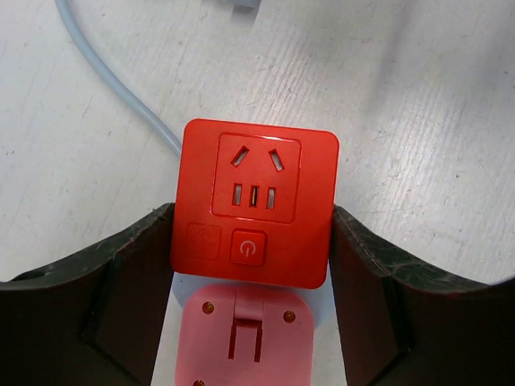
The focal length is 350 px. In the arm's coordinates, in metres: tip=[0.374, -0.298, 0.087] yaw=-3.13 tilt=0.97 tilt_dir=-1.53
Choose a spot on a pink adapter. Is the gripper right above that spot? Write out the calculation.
Pink adapter: pixel (247, 336)
Going straight down, the gripper lands at: (252, 213)
Offset right in the picture ≈ -0.005 m
Offset up in the picture ≈ -0.059 m
Picture right, in the arm's axes = (cos(yaw), sin(yaw)) = (cos(-3.13), sin(-3.13)) = (-1.000, -0.012)
Picture up, in the arm's axes = (-sin(yaw), cos(yaw)) = (0.012, -1.000)
Move = offset right × picture right + offset up × picture up = -0.005 × (-1.000, -0.012) + (-0.059) × (0.012, -1.000) = (0.004, 0.059) m
Goal = tip + move = (0.374, -0.298) + (0.004, 0.059) = (0.378, -0.239) m
Distance to move = √(0.004² + 0.059²) = 0.059 m
Lined up (within 0.02 m)? 0.059 ≥ 0.02, so no
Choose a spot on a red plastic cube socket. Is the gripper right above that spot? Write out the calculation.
Red plastic cube socket: pixel (257, 184)
Going straight down, the gripper lands at: (252, 213)
Offset right in the picture ≈ 0.003 m
Offset up in the picture ≈ 0.012 m
Picture right, in the arm's axes = (cos(yaw), sin(yaw)) = (cos(-3.13), sin(-3.13)) = (-1.000, -0.012)
Picture up, in the arm's axes = (-sin(yaw), cos(yaw)) = (0.012, -1.000)
Move = offset right × picture right + offset up × picture up = 0.003 × (-1.000, -0.012) + 0.012 × (0.012, -1.000) = (-0.003, -0.012) m
Goal = tip + move = (0.374, -0.298) + (-0.003, -0.012) = (0.371, -0.310) m
Distance to move = √((-0.003)² + (-0.012)²) = 0.012 m
Lined up (within 0.02 m)? 0.012 < 0.02, so yes
